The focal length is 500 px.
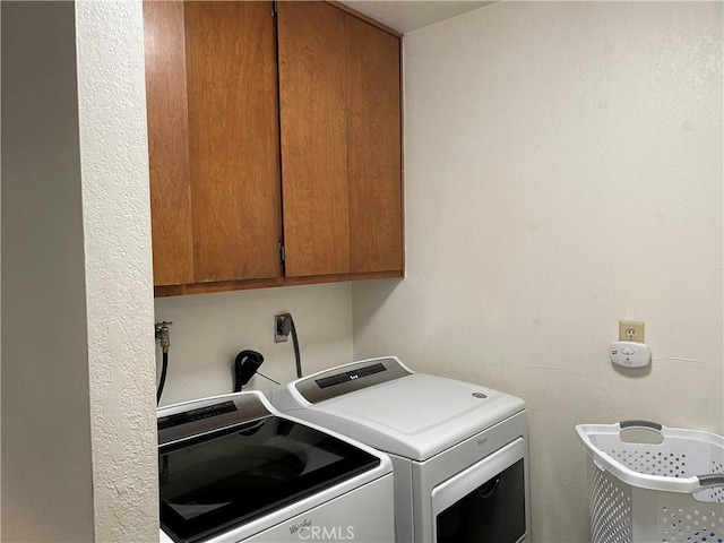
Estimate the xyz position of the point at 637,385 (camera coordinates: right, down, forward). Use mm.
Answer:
(879, 363, 1584)

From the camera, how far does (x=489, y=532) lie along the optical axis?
1.55 metres

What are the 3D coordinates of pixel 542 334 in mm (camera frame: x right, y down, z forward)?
(643, 224, 1768)

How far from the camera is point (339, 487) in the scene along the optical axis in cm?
118

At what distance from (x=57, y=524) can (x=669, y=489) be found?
131 centimetres

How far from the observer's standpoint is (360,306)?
2.31 metres

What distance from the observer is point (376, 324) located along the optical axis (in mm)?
2248

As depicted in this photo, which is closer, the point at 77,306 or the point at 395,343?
the point at 77,306

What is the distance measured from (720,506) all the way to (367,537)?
2.92 feet

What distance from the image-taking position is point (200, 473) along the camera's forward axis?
122 centimetres

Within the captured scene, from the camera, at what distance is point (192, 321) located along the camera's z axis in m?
1.72

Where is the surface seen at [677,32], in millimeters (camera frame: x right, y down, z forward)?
(933, -709, 1470)

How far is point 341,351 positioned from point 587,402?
3.48 feet

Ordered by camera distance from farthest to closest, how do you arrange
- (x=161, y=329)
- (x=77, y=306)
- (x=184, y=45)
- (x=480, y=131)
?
1. (x=480, y=131)
2. (x=161, y=329)
3. (x=184, y=45)
4. (x=77, y=306)

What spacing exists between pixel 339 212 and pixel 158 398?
2.88 feet

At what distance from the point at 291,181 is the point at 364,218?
1.28 feet

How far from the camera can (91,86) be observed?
638 millimetres

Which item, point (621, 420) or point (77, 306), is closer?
point (77, 306)

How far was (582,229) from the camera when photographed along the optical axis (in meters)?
1.67

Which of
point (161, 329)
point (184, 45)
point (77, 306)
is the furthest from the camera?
point (161, 329)

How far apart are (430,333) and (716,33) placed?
1.35m

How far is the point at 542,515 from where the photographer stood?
1793 millimetres

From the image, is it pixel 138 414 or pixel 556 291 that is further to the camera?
pixel 556 291
